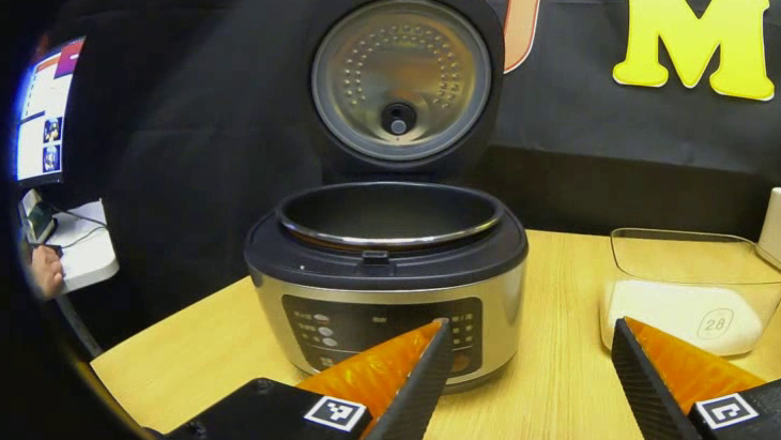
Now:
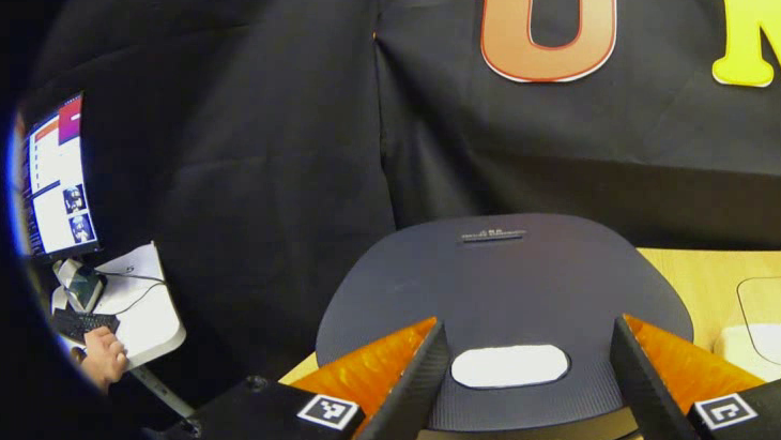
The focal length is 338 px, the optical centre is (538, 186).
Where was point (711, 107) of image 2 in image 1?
[610, 104]
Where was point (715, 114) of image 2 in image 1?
[613, 109]
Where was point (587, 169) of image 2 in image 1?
[496, 154]
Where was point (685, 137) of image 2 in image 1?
[583, 128]
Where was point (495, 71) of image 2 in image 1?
hidden
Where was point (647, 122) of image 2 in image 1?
[551, 114]
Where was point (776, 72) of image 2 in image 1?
[670, 74]
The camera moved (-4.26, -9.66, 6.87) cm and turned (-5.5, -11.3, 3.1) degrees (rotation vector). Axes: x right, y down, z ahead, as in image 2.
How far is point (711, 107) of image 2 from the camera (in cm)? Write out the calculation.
In image 1: (610, 104)
Lens distortion: too large to triangulate
Depth ≈ 47.4 cm
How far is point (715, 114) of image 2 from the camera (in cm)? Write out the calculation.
In image 1: (613, 109)
Lens distortion: too large to triangulate
Depth ≈ 47.3 cm
